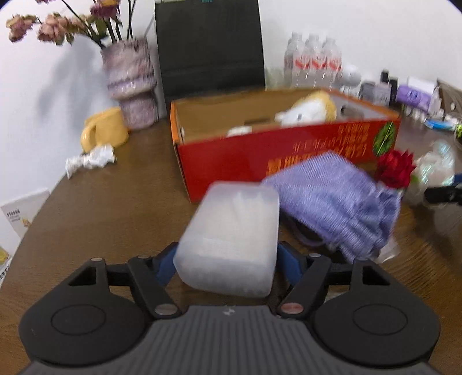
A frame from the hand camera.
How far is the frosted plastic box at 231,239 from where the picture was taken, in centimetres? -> 13.2cm
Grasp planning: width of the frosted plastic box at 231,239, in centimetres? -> 6.2cm
